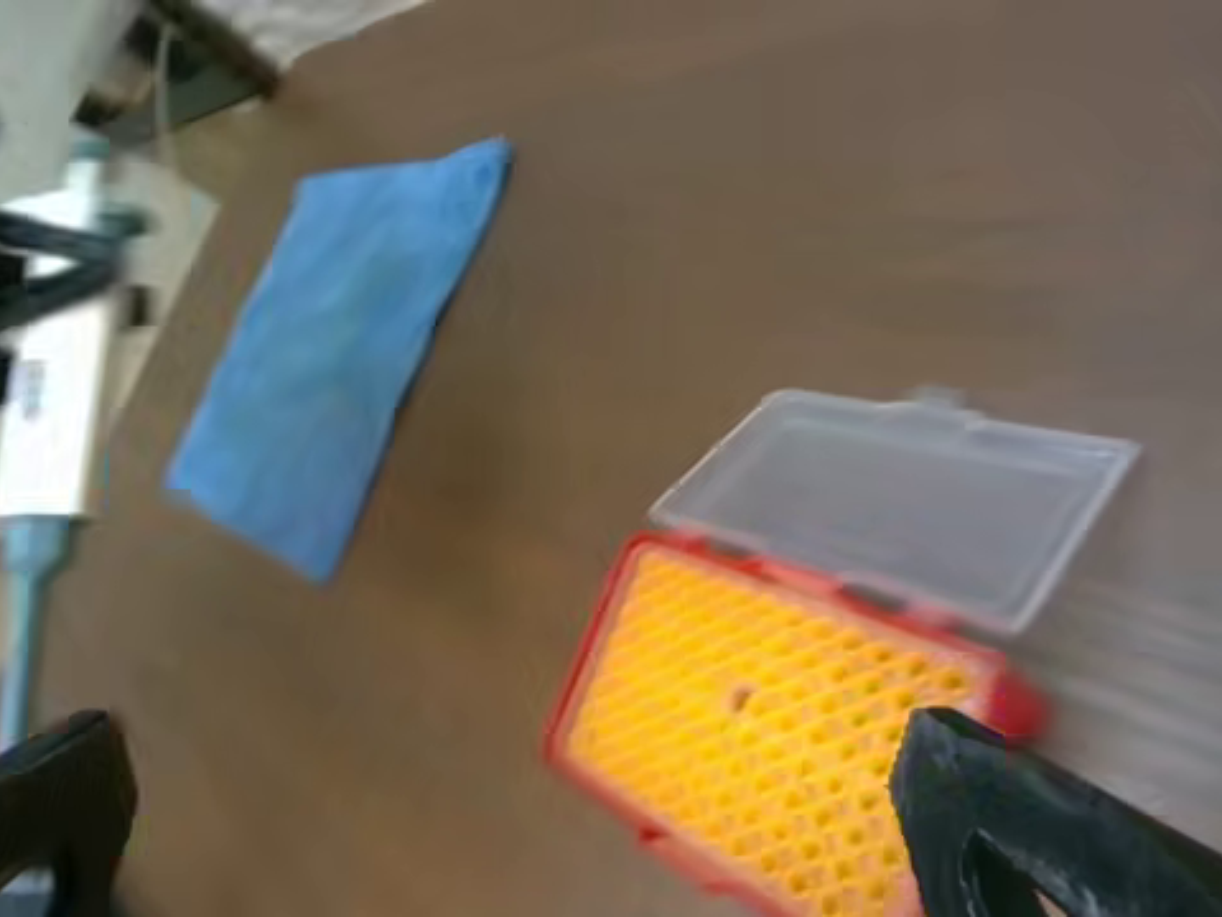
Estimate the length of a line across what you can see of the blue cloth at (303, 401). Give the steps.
Physical size ≈ 30.6 cm
Edge pixels: (244, 537), (409, 164)
Apparent size = √((409 − 244)² + (537 − 164)²) = 408 px
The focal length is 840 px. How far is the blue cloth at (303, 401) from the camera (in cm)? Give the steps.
Distance from the camera = focal length × physical size ÷ apparent size = 840 × 30.6 ÷ 408 = 63.0 cm
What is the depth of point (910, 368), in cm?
30.9
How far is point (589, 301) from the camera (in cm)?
44.5
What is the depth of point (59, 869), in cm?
8.4
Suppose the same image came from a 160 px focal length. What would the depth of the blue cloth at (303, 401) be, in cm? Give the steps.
Distance from the camera = focal length × physical size ÷ apparent size = 160 × 30.6 ÷ 408 = 12.0 cm
